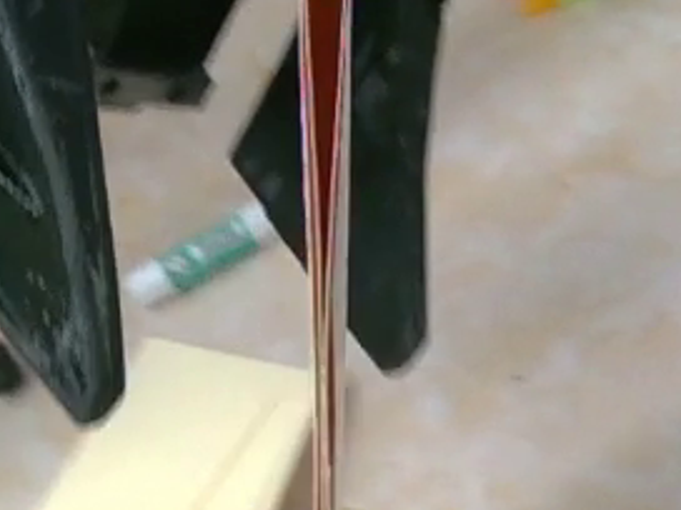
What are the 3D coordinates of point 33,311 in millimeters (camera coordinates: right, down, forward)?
(-52, 10, 186)

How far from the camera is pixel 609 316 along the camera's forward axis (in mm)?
452

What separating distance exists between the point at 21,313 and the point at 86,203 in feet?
0.083

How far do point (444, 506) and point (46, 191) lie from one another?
0.917 feet

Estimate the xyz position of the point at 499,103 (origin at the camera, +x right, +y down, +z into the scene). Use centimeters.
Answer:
(8.1, -7.6, 56.7)

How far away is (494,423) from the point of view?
43.8 cm

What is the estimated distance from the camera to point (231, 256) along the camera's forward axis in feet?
1.835

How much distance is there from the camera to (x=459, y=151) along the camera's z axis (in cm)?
55.5

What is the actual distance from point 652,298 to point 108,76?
279 millimetres

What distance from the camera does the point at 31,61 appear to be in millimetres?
175

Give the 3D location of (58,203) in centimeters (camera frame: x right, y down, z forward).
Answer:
(-4.5, -0.8, 17.8)

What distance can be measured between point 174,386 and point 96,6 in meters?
0.316

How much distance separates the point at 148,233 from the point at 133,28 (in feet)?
1.219

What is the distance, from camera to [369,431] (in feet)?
1.505

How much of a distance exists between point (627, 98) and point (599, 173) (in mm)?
50

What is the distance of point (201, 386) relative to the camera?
1.690 feet

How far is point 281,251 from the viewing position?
557 millimetres

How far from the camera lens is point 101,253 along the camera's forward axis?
179 mm
